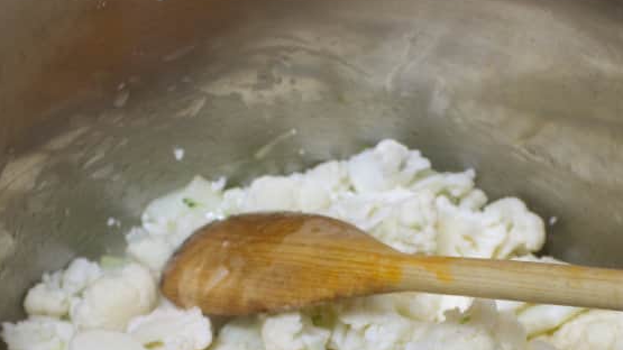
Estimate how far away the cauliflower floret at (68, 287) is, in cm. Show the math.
Edges: (85, 258), (36, 315)
Actual span ≈ 2.1 cm
Span in the image = √((85 − 36)² + (315 − 258)²) = 75 px
Focal length ≈ 1310 px
Distance from the camera = focal length × actual span / span in the image = 1310 × 2.1 / 75 = 36.7 cm
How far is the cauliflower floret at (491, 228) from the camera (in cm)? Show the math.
Edges: (437, 228), (546, 228)
Actual span ≈ 3.0 cm
Span in the image = 546 − 437 = 109 px
Distance from the camera = focal length × actual span / span in the image = 1310 × 3.0 / 109 = 36.1 cm
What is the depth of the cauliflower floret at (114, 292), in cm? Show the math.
Edges: (74, 325), (152, 275)
Actual span ≈ 2.5 cm
Span in the image = √((152 − 74)² + (325 − 275)²) = 93 px
Distance from the camera = focal length × actual span / span in the image = 1310 × 2.5 / 93 = 35.2 cm
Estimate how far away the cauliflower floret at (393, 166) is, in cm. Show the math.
Edges: (347, 176), (428, 160)
Actual span ≈ 2.4 cm
Span in the image = √((428 − 347)² + (176 − 160)²) = 83 px
Distance from the camera = focal length × actual span / span in the image = 1310 × 2.4 / 83 = 37.9 cm
